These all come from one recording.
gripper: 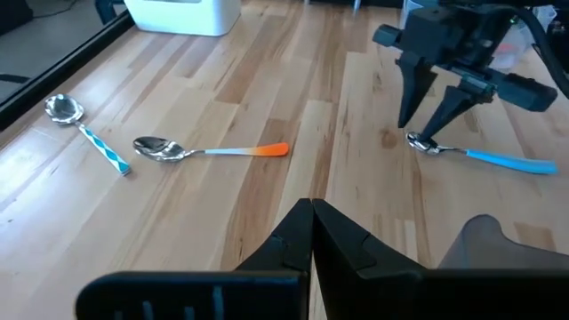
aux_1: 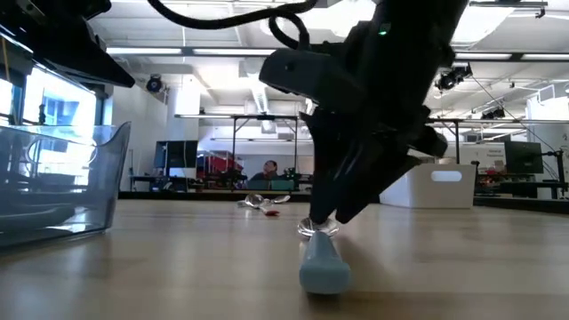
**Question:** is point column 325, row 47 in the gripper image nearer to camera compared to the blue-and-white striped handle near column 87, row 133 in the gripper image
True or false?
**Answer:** false

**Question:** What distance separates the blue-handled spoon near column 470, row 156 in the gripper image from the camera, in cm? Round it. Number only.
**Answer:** 33

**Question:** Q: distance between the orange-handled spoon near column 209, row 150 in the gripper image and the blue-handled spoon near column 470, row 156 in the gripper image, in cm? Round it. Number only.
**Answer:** 30

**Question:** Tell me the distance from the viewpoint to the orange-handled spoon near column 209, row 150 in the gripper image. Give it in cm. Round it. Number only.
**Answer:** 33

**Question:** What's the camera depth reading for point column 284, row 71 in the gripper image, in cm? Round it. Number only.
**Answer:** 44

